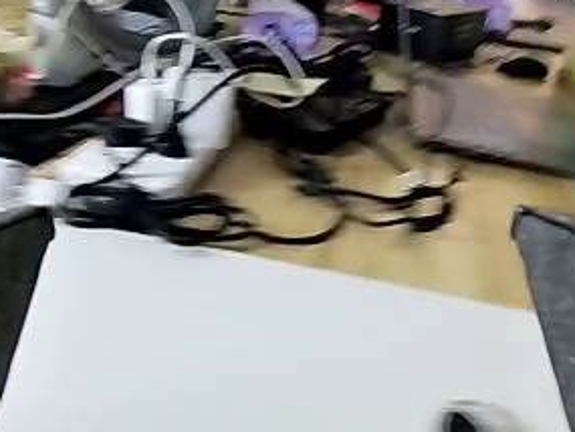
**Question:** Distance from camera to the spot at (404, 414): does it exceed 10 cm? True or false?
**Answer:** True

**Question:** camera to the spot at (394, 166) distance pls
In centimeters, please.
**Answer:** Around 63.5 cm

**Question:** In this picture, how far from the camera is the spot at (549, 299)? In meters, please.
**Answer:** Around 0.089 m

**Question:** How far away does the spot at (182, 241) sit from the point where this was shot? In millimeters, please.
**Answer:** Around 424 mm

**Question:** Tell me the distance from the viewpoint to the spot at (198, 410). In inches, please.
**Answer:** Around 11.8 in

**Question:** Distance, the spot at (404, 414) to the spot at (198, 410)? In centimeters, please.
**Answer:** Around 10.4 cm

